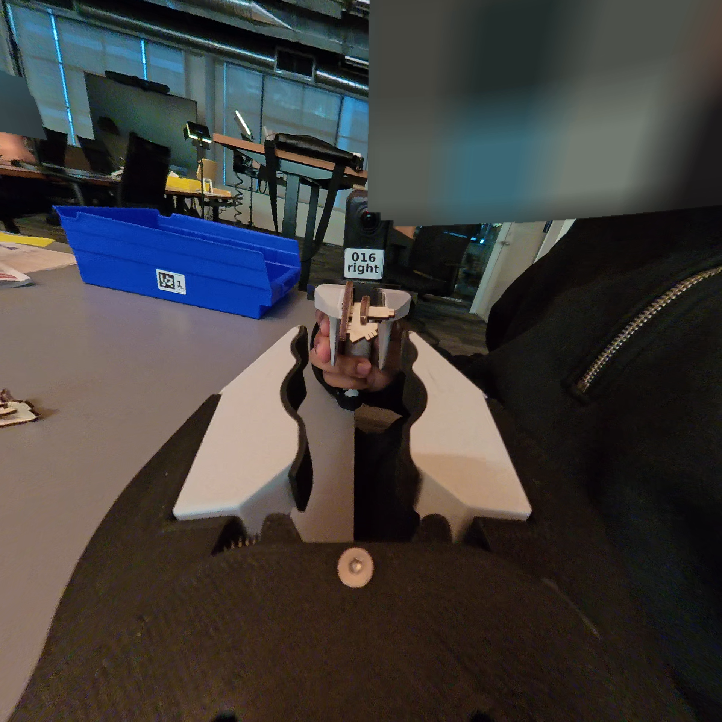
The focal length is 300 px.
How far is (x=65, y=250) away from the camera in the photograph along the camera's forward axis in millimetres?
573

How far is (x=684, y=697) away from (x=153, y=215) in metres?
0.801

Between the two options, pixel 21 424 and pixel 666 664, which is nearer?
pixel 666 664

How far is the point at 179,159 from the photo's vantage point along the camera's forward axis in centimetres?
425.8

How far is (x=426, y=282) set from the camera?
2400mm

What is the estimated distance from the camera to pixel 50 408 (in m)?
0.230

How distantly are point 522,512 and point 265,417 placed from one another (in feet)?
0.216

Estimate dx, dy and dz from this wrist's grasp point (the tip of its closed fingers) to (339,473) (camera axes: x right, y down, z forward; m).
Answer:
(-0.017, 0.100, 0.079)

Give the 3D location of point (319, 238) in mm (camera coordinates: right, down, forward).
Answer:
(-222, -649, 1605)

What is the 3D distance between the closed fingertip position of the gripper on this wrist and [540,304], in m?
0.188

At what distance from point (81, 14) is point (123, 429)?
750.6cm

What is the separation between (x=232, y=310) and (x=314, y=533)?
1.219 feet

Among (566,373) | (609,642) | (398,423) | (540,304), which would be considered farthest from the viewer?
(398,423)

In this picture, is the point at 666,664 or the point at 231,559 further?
the point at 666,664

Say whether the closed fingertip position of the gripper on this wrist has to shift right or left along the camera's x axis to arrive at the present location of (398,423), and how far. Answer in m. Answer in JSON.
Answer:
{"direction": "right", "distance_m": 0.039}

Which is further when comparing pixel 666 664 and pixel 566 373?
pixel 566 373

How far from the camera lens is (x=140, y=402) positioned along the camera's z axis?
0.257m

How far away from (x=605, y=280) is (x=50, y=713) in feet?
0.907

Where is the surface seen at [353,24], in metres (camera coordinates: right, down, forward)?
(-0.096, -4.186, 3.770)

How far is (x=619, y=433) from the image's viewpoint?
15.6 centimetres

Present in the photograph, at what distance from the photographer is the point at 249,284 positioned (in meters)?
0.436

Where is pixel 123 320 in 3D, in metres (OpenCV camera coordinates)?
(-0.296, -0.051, 0.377)

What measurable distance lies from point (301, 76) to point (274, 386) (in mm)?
6845

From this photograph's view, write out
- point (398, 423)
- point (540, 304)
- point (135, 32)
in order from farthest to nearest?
point (135, 32)
point (398, 423)
point (540, 304)

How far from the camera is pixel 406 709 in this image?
0.122ft

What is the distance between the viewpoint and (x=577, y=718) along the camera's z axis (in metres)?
0.037

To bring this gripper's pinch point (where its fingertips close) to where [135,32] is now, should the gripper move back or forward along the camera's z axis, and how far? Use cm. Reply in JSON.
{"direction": "forward", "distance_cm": 434.8}
